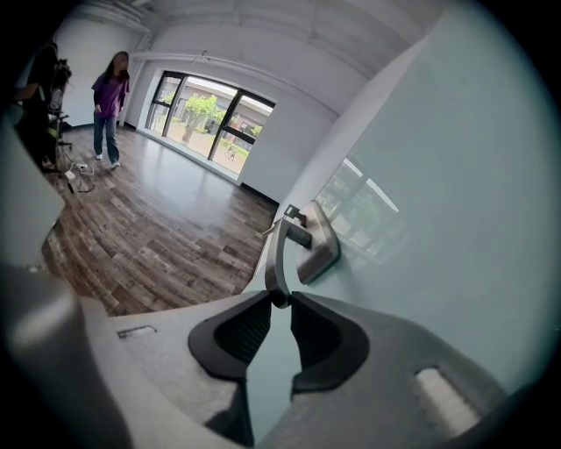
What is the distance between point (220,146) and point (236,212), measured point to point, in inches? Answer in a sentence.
Going straight from point (220,146) to point (236,212) covers 67.7 in.
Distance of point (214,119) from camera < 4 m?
yes
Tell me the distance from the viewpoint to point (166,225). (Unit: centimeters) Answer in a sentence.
Point (166,225) lies at roughly 109.0 cm from the camera.
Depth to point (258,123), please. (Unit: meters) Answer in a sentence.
Point (258,123) lies at roughly 2.146 m from the camera.
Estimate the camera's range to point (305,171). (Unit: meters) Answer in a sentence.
Point (305,171) appears at a camera distance of 1.790 m.
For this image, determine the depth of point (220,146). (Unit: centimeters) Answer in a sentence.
From the lens, point (220,146) is about 244.5 cm away.
